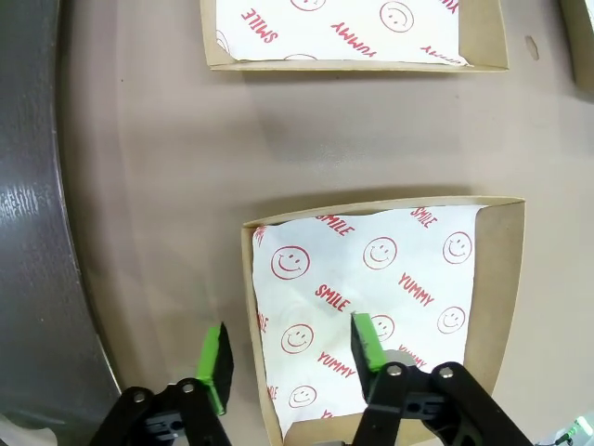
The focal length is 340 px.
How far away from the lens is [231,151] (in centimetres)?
15.0

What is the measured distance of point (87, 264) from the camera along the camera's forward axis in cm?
15.5

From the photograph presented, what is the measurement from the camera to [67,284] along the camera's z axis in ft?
0.501

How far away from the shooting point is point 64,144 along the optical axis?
14.0 cm

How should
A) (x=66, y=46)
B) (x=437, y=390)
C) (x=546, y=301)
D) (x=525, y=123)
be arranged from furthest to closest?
(x=546, y=301) → (x=525, y=123) → (x=66, y=46) → (x=437, y=390)

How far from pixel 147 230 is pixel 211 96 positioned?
72 mm

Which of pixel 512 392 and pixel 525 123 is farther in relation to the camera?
pixel 512 392

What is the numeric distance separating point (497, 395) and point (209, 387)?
0.225 m

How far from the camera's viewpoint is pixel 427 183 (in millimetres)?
160

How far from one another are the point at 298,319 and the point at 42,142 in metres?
0.164

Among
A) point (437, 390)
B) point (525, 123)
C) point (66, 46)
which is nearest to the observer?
point (437, 390)

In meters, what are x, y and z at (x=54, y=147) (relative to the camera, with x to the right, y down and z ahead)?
(-0.123, -0.040, 0.136)

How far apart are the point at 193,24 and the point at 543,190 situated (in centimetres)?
21.7

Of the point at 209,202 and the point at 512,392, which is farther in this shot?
the point at 512,392

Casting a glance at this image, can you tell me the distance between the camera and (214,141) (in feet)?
0.485

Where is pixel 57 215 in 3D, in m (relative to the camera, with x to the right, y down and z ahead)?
(-0.125, -0.006, 0.144)

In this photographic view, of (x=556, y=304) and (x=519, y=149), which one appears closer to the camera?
(x=519, y=149)

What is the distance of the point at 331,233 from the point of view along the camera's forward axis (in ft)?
0.504

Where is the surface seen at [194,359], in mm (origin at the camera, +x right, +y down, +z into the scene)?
(-57, 74, 172)

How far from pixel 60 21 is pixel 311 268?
0.623 ft

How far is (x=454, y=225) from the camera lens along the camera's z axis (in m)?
0.166

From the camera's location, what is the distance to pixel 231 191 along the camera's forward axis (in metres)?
0.154

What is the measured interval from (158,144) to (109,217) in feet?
0.148
